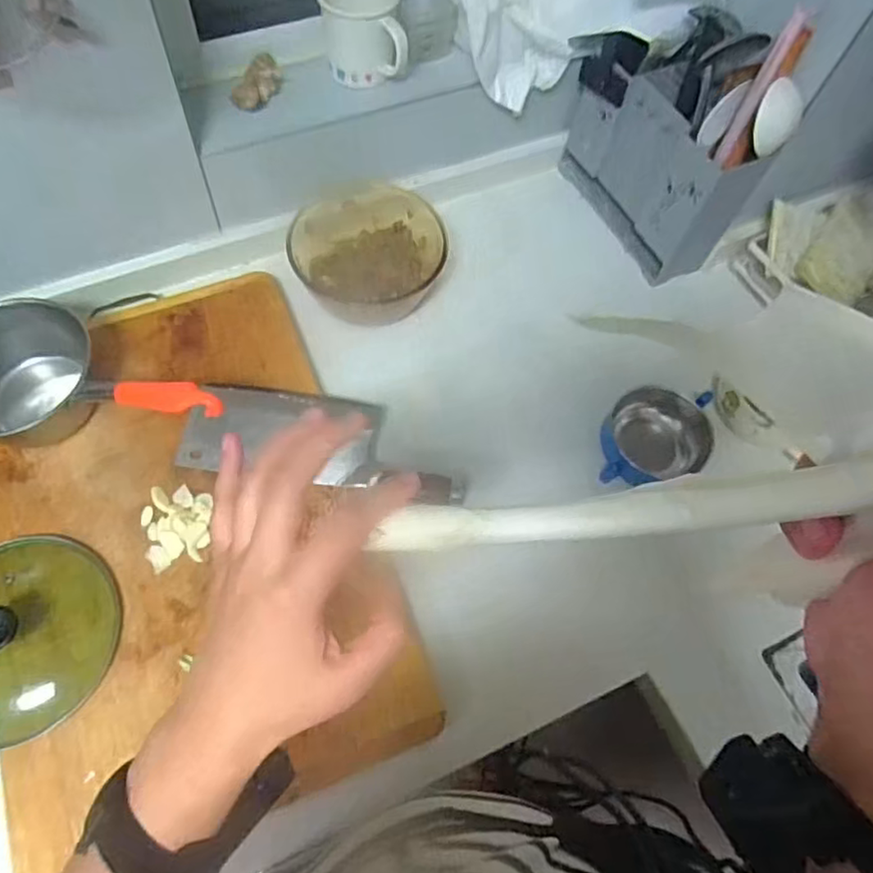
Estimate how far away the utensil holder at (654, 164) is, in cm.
79.2
